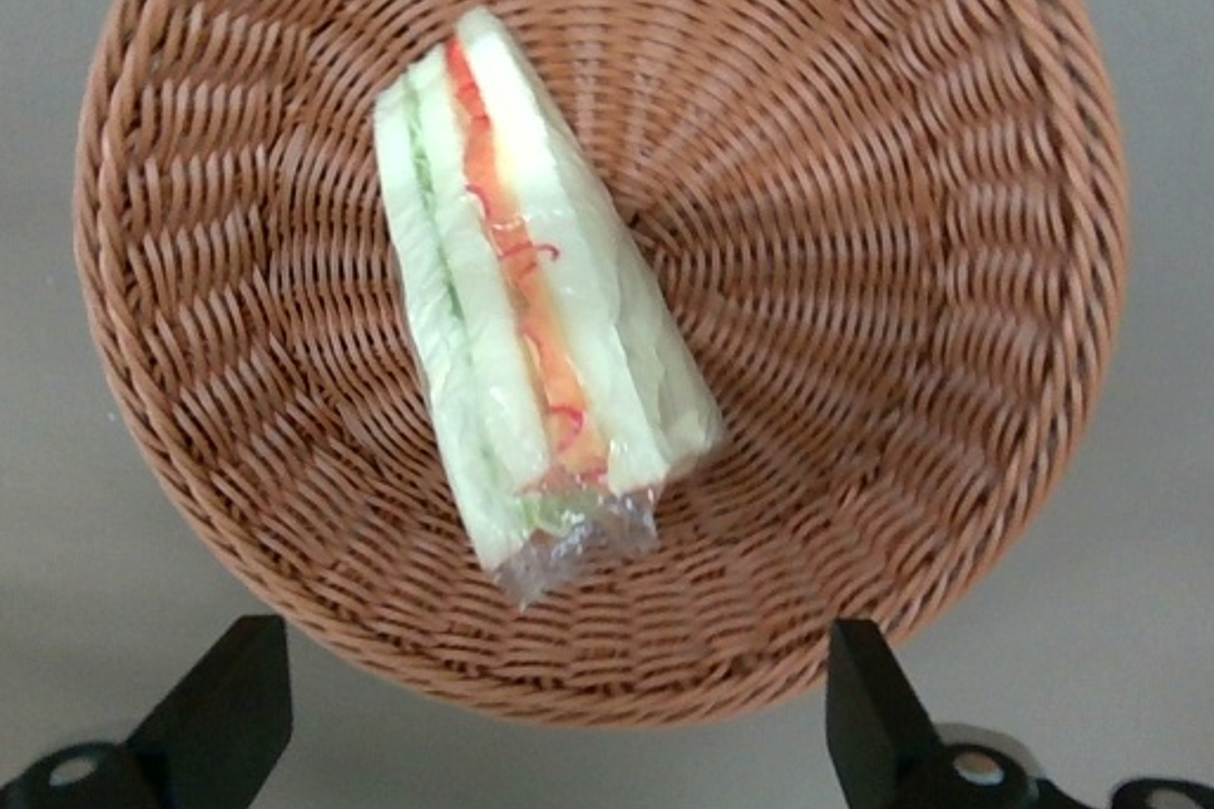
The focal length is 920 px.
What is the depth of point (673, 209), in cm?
28.7
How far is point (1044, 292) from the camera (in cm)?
25.6
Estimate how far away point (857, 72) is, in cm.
27.5
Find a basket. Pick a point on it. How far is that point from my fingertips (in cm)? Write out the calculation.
Where the fingertips would meet: pixel (565, 632), depth ≈ 16.3 cm
Basket: pixel (803, 24), depth ≈ 27.2 cm
Ahead = object depth - fingertip depth = 27.2 - 16.3 = 10.9 cm
Right of the fingertips ≈ 6.3 cm
Down from the fingertips ≈ -14.6 cm
Distance = √(ahead² + right² + down²) = √(10.9² + 6.3² + (-14.6)²) = 19.3 cm
